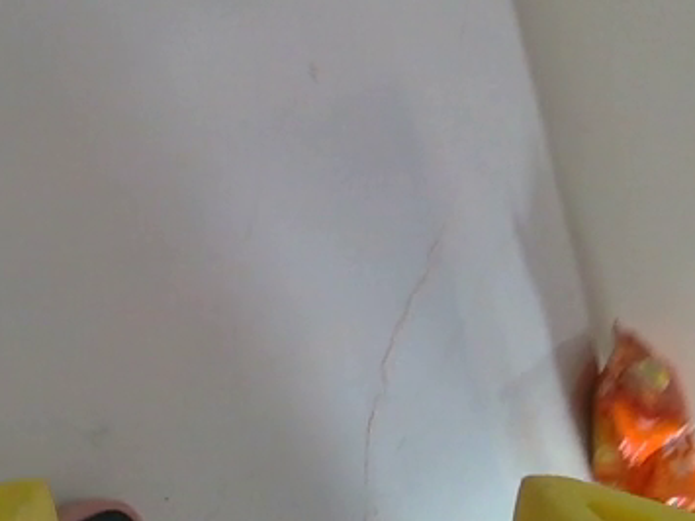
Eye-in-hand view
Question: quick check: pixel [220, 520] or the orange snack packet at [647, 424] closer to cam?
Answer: pixel [220, 520]

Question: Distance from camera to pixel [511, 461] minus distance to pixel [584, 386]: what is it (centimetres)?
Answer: -10.8

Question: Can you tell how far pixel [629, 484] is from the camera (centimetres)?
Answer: 48.5

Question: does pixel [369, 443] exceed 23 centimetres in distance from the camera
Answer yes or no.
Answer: Yes.

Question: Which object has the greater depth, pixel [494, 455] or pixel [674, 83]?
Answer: pixel [674, 83]

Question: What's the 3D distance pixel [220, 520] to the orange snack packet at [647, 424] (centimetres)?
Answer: 32.3

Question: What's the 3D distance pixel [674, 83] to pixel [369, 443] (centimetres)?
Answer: 37.6

